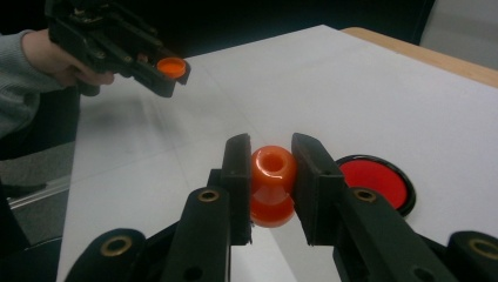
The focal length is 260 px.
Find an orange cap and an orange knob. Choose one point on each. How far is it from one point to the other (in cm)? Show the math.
Orange cap: pixel (172, 66), depth ≈ 24.8 cm
Orange knob: pixel (274, 166), depth ≈ 9.6 cm
Difference across the image ≈ 11.8 cm
Depth difference = 24.8 - 9.6 = 15.2 cm
Total distance = sqrt(difference across the image^2 + depth difference^2) = sqrt(11.8^2 + 15.2^2) = 19.2 cm
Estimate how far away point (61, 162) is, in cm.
130.5
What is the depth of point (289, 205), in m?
0.098
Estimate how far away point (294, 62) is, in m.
0.421
